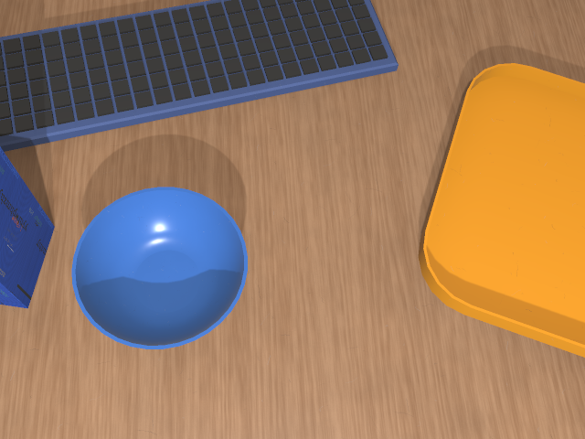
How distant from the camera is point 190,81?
659mm

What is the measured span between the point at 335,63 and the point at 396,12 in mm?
113

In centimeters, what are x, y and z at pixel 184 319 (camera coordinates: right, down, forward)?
(-9.3, 8.6, 56.4)

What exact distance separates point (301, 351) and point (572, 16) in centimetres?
50.2

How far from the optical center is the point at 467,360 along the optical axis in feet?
1.864

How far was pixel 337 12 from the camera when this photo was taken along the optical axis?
2.309ft

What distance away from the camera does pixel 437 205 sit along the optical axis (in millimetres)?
627

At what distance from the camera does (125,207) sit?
571 mm

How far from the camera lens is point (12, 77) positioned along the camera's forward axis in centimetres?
64.6

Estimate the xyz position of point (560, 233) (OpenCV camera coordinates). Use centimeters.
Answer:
(25.8, 1.4, 62.2)

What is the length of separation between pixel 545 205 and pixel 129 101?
0.420 m

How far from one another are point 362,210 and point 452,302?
0.395ft

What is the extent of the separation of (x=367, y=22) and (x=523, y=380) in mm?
396

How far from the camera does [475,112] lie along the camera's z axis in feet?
2.215

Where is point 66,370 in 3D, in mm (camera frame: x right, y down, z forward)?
(-188, 126, 547)

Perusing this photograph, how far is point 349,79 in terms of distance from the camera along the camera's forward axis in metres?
0.683

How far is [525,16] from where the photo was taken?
73.8 centimetres

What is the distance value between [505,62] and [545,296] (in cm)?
26.9
